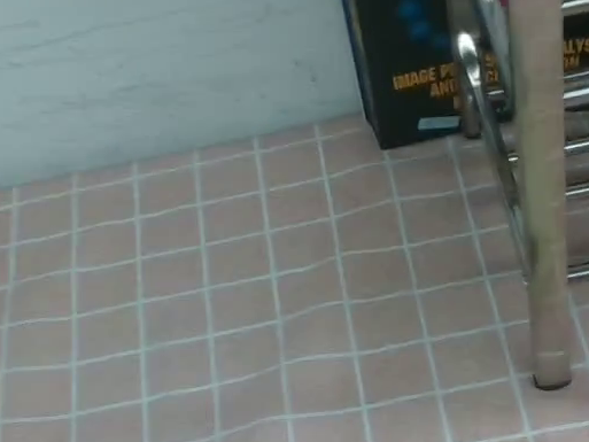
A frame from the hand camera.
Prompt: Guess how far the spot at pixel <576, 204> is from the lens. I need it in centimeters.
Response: 72.7

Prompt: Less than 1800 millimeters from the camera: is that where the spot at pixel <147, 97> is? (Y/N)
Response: Y.

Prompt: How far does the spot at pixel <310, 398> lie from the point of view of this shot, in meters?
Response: 0.668

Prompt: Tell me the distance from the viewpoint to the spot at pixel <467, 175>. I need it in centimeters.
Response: 77.1

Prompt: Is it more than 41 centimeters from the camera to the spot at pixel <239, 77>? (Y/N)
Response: Y.

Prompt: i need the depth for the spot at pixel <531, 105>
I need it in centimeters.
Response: 44.6

